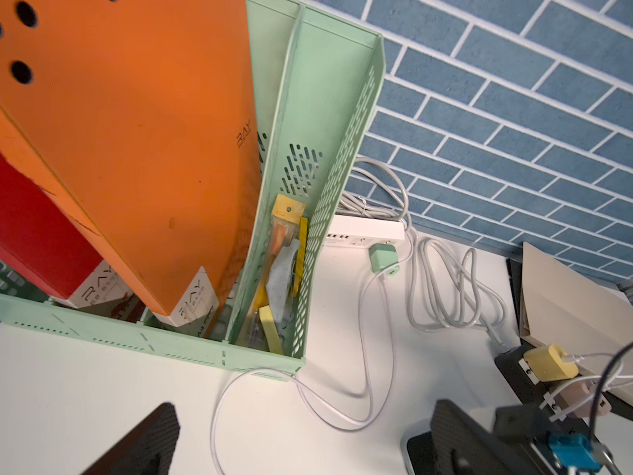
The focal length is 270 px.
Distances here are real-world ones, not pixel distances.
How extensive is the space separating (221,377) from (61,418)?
0.159m

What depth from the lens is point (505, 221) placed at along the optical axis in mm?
565

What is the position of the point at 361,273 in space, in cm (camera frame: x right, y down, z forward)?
(7.6, 6.1, 45.9)

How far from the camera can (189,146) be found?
22.5 cm

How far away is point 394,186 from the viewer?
0.530m

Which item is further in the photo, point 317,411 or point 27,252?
point 317,411

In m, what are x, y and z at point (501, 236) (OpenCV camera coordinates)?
(0.400, 0.000, 0.596)

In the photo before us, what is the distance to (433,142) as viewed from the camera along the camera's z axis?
0.458 m

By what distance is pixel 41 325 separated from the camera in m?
0.269

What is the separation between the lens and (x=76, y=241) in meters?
0.224

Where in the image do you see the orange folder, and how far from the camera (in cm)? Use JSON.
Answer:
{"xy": [118, 143], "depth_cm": 16.3}

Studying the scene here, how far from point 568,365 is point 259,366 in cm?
42.4

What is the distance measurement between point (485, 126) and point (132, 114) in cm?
46.5

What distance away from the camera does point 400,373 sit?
0.379 m

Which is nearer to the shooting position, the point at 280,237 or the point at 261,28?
the point at 261,28

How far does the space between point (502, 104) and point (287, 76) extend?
12.92 inches

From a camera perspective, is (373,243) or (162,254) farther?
(373,243)

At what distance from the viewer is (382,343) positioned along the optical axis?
1.305 feet
